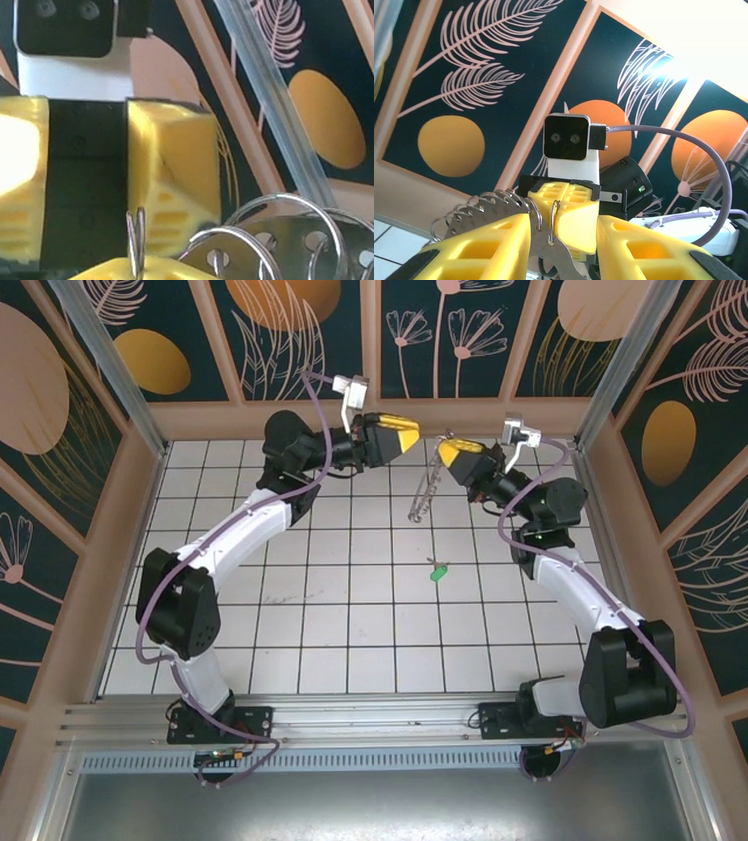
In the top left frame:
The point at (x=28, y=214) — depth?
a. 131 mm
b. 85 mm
a.
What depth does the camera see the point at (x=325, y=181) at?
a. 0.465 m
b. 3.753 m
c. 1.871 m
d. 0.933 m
d.
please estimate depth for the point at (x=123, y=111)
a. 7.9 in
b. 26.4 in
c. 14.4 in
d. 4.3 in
a.
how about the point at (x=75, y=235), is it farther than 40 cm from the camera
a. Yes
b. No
b.
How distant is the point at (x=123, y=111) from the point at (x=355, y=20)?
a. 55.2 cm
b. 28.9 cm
a.
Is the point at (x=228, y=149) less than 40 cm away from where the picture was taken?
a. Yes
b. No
b.
